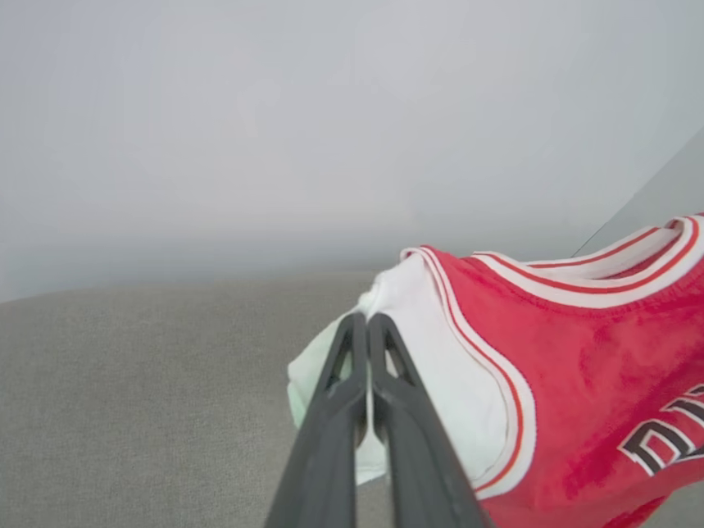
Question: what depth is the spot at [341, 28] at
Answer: about 14.1 inches

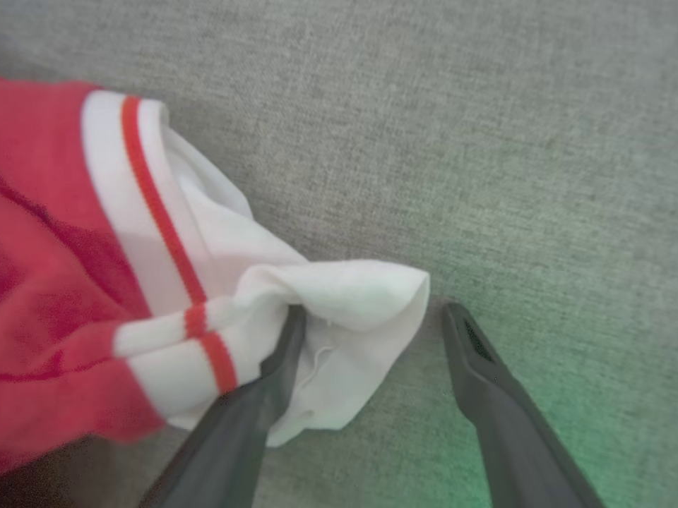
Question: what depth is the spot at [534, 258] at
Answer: about 4.0 inches

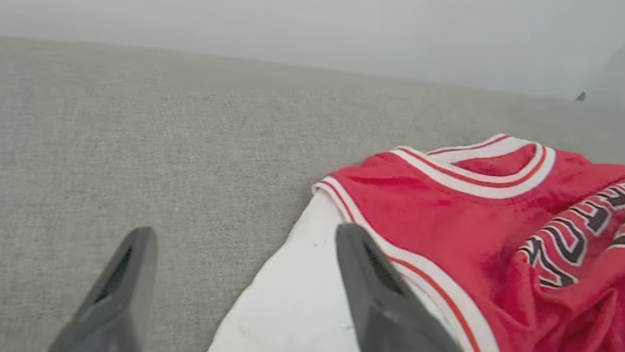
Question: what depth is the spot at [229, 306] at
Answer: about 8.9 inches

